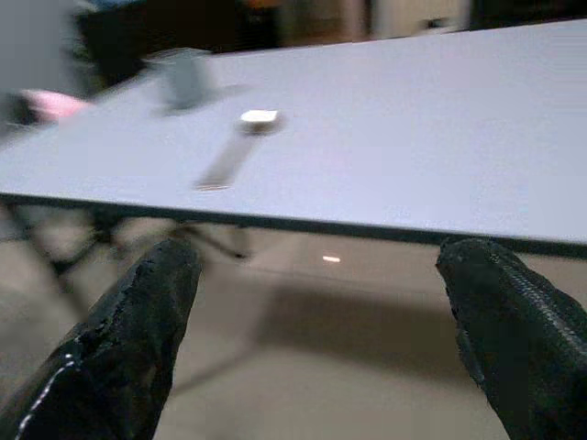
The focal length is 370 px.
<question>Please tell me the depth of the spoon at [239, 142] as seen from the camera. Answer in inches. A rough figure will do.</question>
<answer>18 inches</answer>
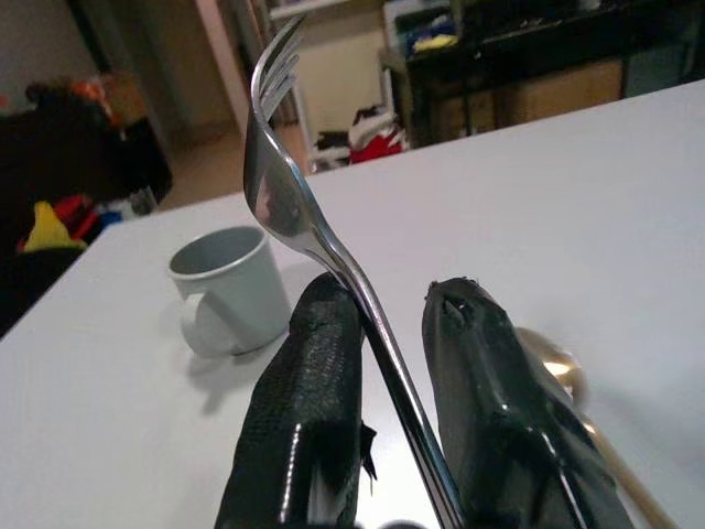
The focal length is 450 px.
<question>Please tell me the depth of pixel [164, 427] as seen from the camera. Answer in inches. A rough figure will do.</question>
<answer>12 inches</answer>
